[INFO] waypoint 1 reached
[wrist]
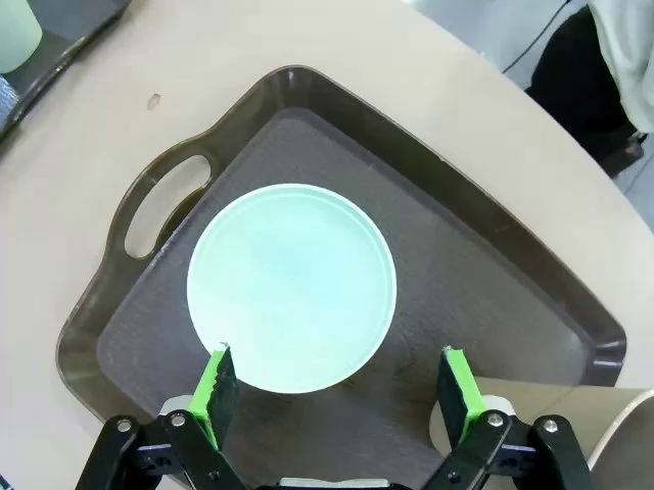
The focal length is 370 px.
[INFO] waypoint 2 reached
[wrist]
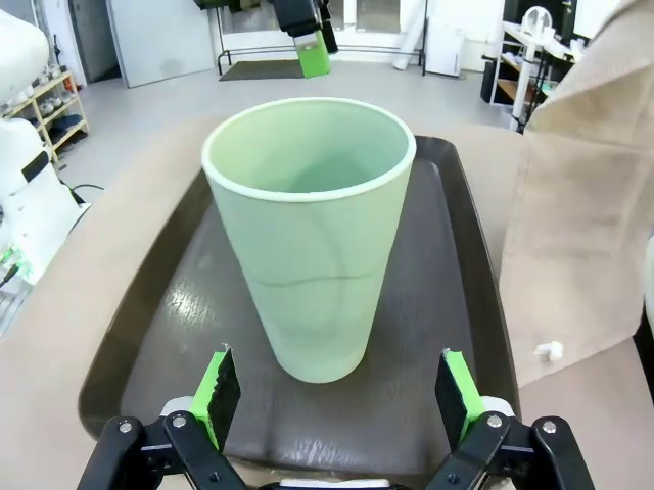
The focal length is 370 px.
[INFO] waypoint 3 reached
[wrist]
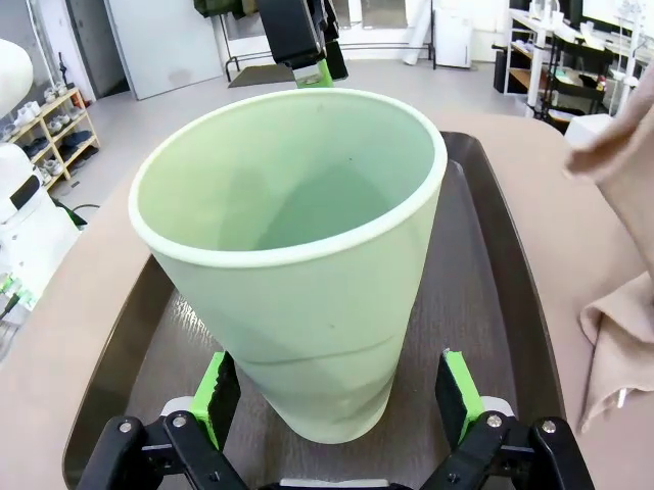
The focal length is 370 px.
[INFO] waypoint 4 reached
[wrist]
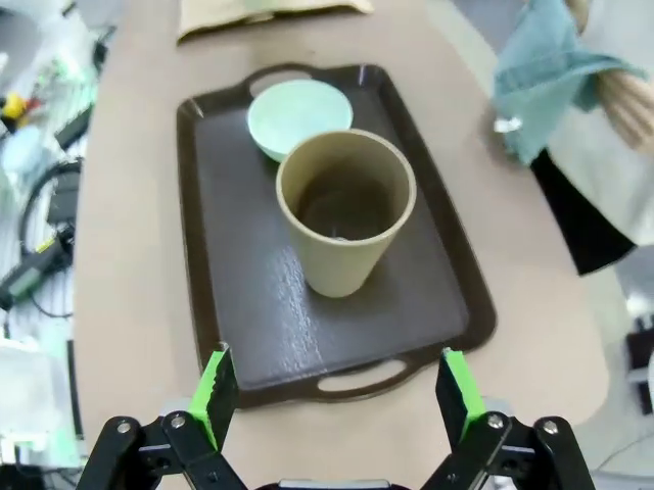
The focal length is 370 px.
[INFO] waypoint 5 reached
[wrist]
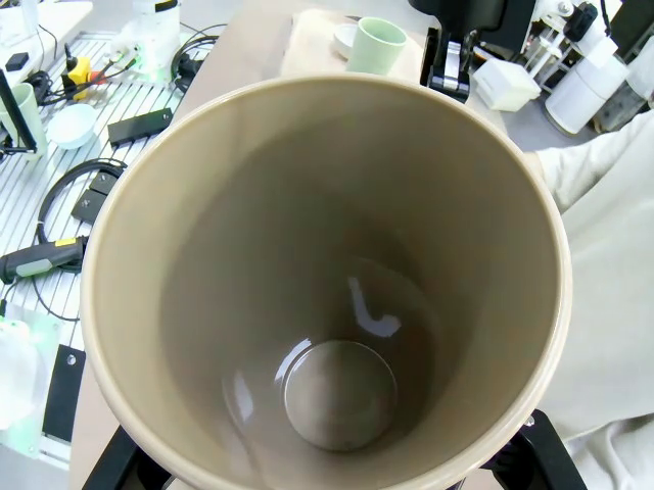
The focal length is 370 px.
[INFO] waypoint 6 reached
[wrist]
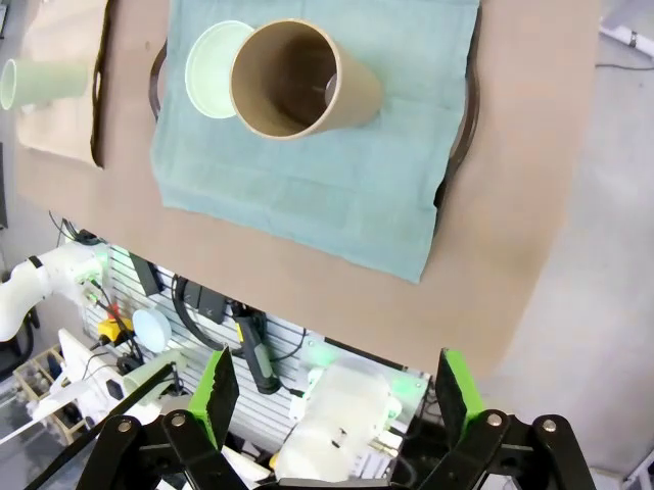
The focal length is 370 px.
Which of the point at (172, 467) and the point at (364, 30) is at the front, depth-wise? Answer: the point at (172, 467)
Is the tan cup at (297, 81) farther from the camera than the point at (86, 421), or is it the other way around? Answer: the point at (86, 421)
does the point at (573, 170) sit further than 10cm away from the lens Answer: yes
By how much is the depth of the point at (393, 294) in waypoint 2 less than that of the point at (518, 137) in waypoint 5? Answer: 203.3cm
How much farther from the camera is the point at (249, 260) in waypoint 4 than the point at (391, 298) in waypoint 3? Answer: 28.5cm
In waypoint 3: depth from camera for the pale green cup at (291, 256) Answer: about 6.5cm
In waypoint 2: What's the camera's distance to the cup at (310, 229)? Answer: about 12.8cm
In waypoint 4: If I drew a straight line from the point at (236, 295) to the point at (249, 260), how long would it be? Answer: about 3.9cm
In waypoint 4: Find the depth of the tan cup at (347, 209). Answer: about 34.6cm
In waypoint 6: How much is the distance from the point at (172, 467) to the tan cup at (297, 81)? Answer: about 33.9cm
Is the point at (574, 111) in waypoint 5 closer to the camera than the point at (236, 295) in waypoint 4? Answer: no
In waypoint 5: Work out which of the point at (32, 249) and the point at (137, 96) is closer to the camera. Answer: the point at (32, 249)
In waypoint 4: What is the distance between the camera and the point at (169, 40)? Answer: about 52.4cm
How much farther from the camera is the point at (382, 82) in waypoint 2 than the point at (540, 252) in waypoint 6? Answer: 270.0cm
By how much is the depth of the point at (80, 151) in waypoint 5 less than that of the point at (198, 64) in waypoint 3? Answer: 269.8cm
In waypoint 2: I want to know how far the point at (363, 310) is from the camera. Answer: about 18.5cm
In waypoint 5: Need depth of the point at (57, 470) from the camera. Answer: about 38.2cm
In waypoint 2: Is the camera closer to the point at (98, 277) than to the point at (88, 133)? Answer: yes
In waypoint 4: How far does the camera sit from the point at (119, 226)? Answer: about 39.3cm
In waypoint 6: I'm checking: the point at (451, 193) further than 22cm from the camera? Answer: yes
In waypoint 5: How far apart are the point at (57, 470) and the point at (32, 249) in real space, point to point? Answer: about 36.3cm
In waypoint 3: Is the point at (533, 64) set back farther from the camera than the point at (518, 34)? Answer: no
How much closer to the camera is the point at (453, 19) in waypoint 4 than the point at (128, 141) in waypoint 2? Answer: 57.6cm
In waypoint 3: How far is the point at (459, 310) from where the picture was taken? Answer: about 23.6cm
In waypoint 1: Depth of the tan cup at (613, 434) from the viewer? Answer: about 9.6cm
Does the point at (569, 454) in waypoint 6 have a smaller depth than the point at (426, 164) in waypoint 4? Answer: yes
